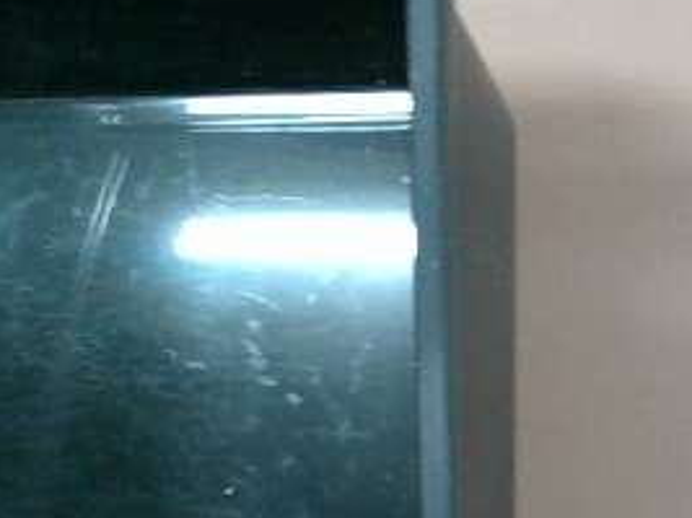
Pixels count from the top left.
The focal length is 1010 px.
From where the picture was taken, the spot at pixel (346,159) is about 22 centimeters away.
Of the spot at pixel (428,400) and the spot at pixel (167,99), the one nearer the lens is the spot at pixel (428,400).
The camera depth at the spot at pixel (436,161) is 12 centimeters.
Straight-line distance, the spot at pixel (167,99) to the spot at pixel (346,159): 4 centimeters.
The estimated distance from the spot at pixel (537,265) to the spot at pixel (71,361) is 14 centimeters.
